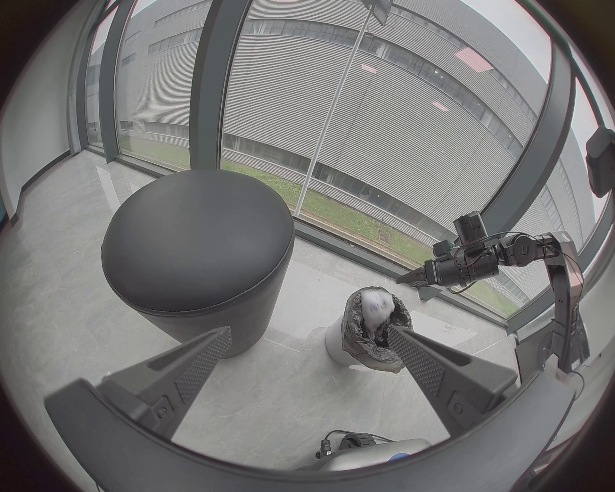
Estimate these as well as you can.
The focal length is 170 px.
If I'm looking through this camera, how far away is point (332,122), in cm?
Approximately 57.8 cm
Give me the range from the camera to point (401,138). Answer in cm.
Approximately 53.8 cm
Please compute the straight-line distance between point (401,138) and point (418,297). Answer in cm.
Approximately 86.7 cm
Please tell me the depth of point (365,364) as seen from the camera. Answer in cm.
Approximately 38.1 cm
Work out how far point (166,150) is from point (313,239). Answer in cm.
Approximately 119.2 cm
Tell me the distance from the camera to point (375,268). Answer in cm.
Approximately 90.9 cm
